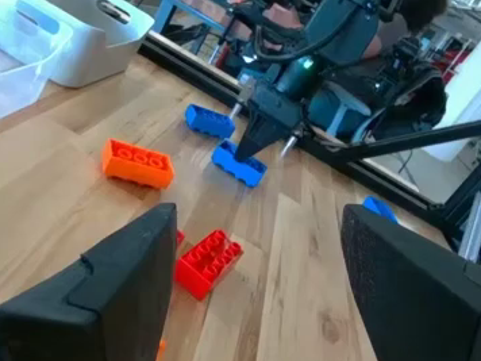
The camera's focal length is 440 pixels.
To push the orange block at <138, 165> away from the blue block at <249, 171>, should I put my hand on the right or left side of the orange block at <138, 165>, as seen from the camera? Right.
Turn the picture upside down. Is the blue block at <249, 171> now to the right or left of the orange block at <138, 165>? Left.
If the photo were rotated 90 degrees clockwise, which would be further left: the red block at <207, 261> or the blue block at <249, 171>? The red block.
